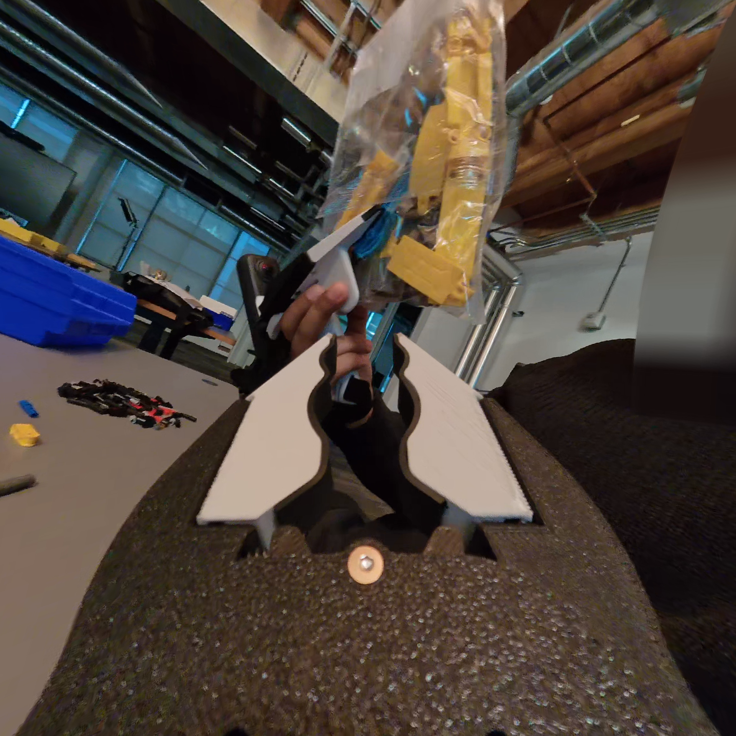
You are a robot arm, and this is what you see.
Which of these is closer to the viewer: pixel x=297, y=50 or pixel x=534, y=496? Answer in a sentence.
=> Pixel x=534, y=496 sits closer.
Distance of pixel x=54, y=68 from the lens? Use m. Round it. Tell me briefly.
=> Maybe 3.8 meters.
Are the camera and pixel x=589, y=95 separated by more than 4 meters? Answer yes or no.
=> No.
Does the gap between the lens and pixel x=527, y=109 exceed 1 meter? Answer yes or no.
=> Yes.
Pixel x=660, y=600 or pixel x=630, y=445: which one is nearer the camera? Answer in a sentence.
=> The closer one is pixel x=660, y=600.
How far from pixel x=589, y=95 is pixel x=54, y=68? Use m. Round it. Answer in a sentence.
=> That's roughly 5.9 meters.
